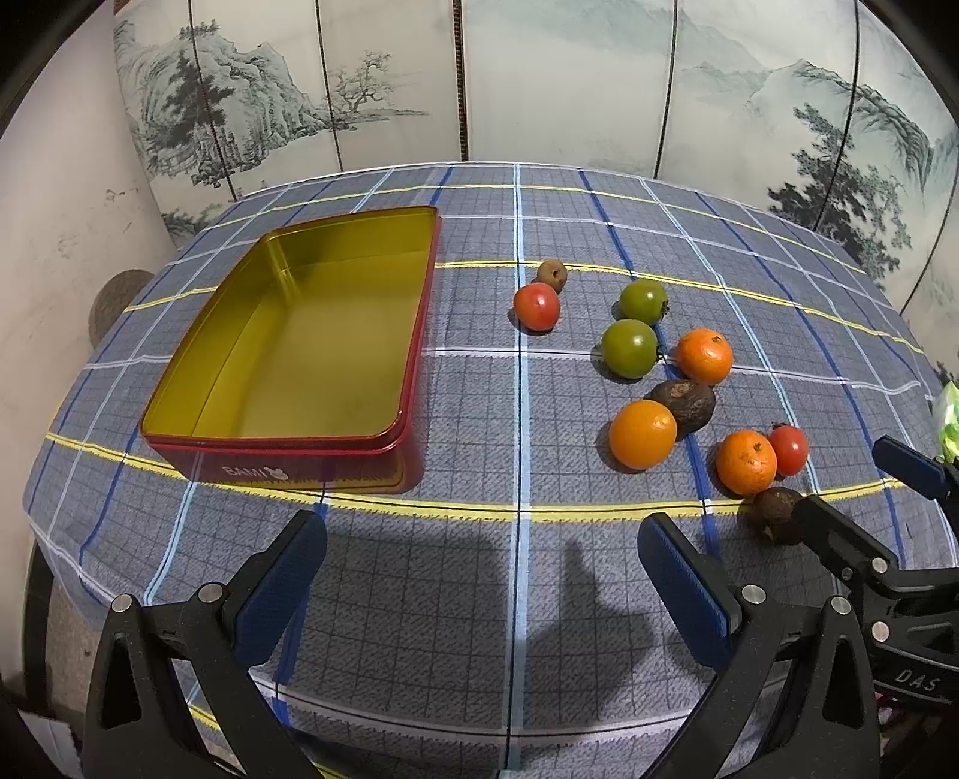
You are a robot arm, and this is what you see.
What's the small red tomato at <534, 301>'s width, in millimeters? Return JSON.
Answer:
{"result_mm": 31}
